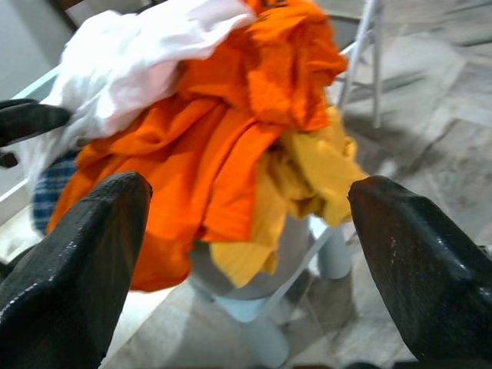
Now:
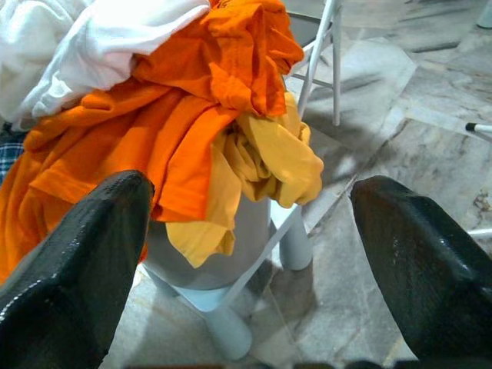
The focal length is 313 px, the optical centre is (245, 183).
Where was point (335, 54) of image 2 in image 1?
[376, 54]
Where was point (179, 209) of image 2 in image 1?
[224, 230]
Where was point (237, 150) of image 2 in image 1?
[281, 169]
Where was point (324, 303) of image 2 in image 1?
[364, 314]
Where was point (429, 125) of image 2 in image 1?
[480, 126]
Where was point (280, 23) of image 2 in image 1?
[323, 34]
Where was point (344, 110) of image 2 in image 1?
[385, 111]
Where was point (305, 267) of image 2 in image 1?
[344, 277]
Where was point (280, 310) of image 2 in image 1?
[318, 320]
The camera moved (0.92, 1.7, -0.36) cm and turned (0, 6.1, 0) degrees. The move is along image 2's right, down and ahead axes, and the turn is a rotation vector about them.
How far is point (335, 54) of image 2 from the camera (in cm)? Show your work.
In image 1: (376, 54)
Lens distortion: small
Without the rotation = (376, 54) rotated by (0, -6.1, 0) degrees = (338, 59)
Parallax in y = 59 - 54 = 5 px, too small to triangulate
Depth by eye ≈ 87.4 cm
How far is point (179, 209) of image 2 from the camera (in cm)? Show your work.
In image 1: (224, 230)
Lens distortion: small
Without the rotation = (224, 230) rotated by (0, -6.1, 0) degrees = (190, 231)
Parallax in y = 231 - 209 = 22 px
Pixels from centre = 231 - 183 = 48 px
Depth = (focal length × move down - pixels from centre × move ahead) / parallax = (313 × 1.7 - 48 × (-0.36)) / 22 = (532.1 - (-17.28)) / 22 = 549.38 / 22 = 25.0 cm
